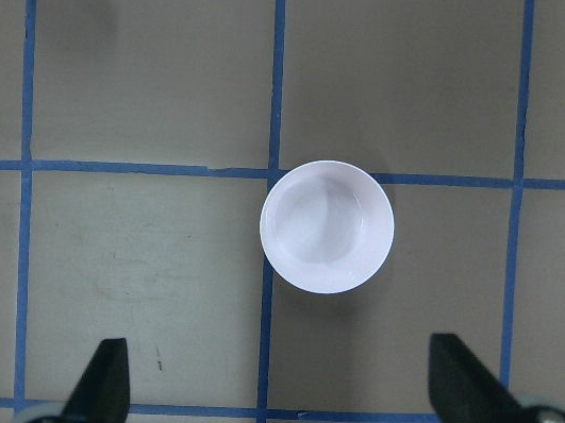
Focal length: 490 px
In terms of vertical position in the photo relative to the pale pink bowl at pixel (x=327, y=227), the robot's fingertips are further down.
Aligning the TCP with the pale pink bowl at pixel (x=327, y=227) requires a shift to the right.
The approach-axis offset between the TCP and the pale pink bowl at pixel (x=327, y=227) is 0.31 metres.
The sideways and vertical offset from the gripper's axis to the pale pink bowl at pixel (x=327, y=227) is 0.07 metres right and 0.03 metres down.
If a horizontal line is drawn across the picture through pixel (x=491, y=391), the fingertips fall above it.
